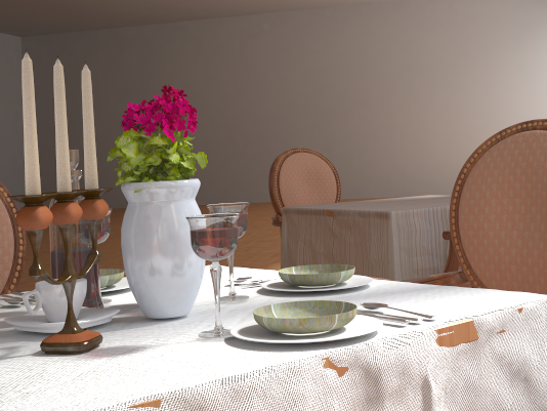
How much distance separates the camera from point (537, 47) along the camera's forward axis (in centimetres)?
1756

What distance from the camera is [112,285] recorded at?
1.52 m

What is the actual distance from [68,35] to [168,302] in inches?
792

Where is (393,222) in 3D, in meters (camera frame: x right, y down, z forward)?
(0.42, 0.06, 3.13)

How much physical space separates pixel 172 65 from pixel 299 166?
1574 centimetres

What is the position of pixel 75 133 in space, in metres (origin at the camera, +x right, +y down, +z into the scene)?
(-4.45, -1.62, 20.46)

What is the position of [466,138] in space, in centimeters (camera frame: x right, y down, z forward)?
(386, -133, 1804)

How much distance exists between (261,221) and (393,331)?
1217cm

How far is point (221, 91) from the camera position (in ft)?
63.7

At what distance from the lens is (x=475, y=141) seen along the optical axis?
1799 cm

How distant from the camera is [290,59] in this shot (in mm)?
18970

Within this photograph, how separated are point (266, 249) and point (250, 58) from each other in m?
10.8

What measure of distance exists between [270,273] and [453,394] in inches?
23.2

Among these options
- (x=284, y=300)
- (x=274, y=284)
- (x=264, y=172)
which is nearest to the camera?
(x=284, y=300)

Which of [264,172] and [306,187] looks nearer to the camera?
[306,187]

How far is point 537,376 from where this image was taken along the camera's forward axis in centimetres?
114

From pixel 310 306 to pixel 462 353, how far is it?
185 millimetres

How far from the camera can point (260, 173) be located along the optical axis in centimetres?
1930

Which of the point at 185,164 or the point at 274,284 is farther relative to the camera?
the point at 274,284

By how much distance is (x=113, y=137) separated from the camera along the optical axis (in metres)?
20.2

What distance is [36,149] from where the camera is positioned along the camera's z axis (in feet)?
3.09

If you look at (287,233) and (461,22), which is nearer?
(287,233)

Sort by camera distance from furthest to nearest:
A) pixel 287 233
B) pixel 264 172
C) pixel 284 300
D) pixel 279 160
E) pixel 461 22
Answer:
pixel 264 172, pixel 461 22, pixel 279 160, pixel 287 233, pixel 284 300
